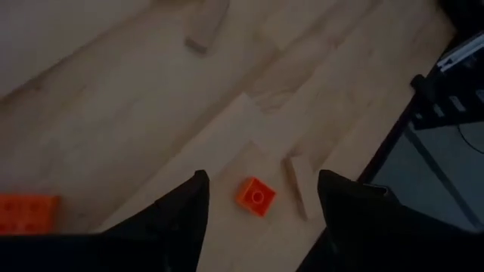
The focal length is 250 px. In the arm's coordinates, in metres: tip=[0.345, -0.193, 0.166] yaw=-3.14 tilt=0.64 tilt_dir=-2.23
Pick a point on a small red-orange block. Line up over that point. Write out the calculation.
Small red-orange block: at (255, 196)
Going straight down, the gripper lands at: (188, 176)
Offset right in the picture ≈ 0.069 m
Offset up in the picture ≈ -0.021 m
Picture right, in the arm's axes = (cos(yaw), sin(yaw)) = (cos(-3.14), sin(-3.14)) = (-1.000, -0.002)
Picture up, in the arm's axes = (-sin(yaw), cos(yaw)) = (0.002, -1.000)
Move = offset right × picture right + offset up × picture up = 0.069 × (-1.000, -0.002) + (-0.021) × (0.002, -1.000) = (-0.069, 0.021) m
New position = tip + move = (0.345, -0.193) + (-0.069, 0.021) = (0.276, -0.172) m
Distance to move = √((-0.069)² + 0.021²) = 0.072 m
Lined up before the move (within 0.02 m)? 0.072 ≥ 0.02, so no
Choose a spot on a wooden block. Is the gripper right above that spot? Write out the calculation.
Wooden block: at (209, 16)
Going straight down, the gripper lands at: (188, 176)
Offset right in the picture ≈ 0.013 m
Offset up in the picture ≈ 0.179 m
Picture right, in the arm's axes = (cos(yaw), sin(yaw)) = (cos(-3.14), sin(-3.14)) = (-1.000, -0.002)
Picture up, in the arm's axes = (-sin(yaw), cos(yaw)) = (0.002, -1.000)
Move = offset right × picture right + offset up × picture up = 0.013 × (-1.000, -0.002) + 0.179 × (0.002, -1.000) = (-0.013, -0.179) m
New position = tip + move = (0.345, -0.193) + (-0.013, -0.179) = (0.332, -0.372) m
Distance to move = √((-0.013)² + (-0.179)²) = 0.179 m
Lined up (within 0.02 m)? 0.179 ≥ 0.02, so no
